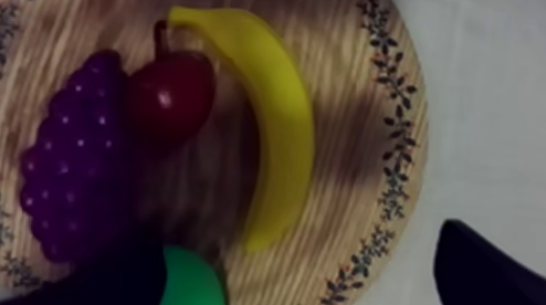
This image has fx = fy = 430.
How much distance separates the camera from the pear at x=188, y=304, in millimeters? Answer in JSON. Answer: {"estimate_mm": 205}
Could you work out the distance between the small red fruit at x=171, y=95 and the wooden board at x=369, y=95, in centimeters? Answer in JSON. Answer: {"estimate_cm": 12.3}
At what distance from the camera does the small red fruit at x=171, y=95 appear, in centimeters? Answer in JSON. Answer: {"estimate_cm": 20.4}
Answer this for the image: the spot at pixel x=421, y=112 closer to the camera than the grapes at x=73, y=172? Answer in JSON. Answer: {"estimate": false}
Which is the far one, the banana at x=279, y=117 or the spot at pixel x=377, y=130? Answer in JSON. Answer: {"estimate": "spot at pixel x=377, y=130"}
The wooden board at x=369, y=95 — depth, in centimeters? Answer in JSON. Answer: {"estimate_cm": 26.0}
